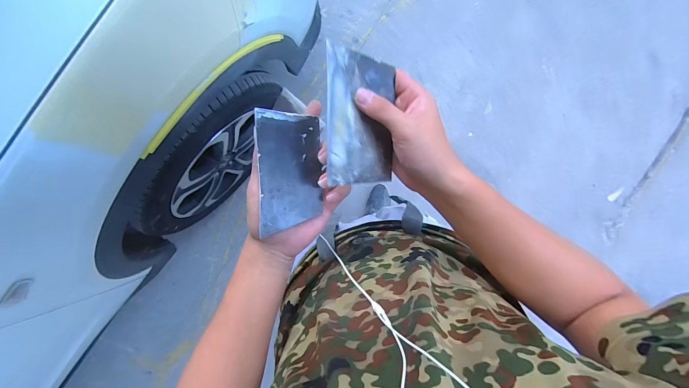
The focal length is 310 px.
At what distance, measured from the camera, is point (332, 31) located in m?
1.27

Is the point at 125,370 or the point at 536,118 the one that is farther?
the point at 125,370

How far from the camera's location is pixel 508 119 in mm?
1308

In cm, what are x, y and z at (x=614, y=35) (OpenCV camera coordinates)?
(111.0, -64.9, 126.7)

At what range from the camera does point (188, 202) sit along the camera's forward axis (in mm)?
1001

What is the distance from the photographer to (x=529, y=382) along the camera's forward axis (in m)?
0.19

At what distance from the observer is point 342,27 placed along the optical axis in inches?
50.31

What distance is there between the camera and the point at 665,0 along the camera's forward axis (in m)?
1.27

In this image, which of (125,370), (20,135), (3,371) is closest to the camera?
(20,135)

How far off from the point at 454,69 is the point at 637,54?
2.474 feet

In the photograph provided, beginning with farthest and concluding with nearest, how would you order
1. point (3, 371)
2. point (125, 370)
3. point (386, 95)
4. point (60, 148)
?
1. point (125, 370)
2. point (3, 371)
3. point (60, 148)
4. point (386, 95)

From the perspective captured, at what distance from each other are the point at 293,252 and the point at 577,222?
142.0 cm

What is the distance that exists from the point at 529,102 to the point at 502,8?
1.308 feet

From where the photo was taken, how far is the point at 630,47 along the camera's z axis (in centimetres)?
126.9

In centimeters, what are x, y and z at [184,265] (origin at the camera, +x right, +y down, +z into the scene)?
(-72.3, 32.2, 139.7)

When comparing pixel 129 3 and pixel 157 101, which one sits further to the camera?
pixel 157 101

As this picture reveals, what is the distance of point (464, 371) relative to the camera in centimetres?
21.7

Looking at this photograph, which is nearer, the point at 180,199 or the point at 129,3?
the point at 129,3

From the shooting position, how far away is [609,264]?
53.67 inches

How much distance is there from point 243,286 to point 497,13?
4.779 feet

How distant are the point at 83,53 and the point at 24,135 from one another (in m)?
0.14

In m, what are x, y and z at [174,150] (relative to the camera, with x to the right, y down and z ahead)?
(-0.404, -0.103, 0.733)

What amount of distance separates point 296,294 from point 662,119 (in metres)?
1.70
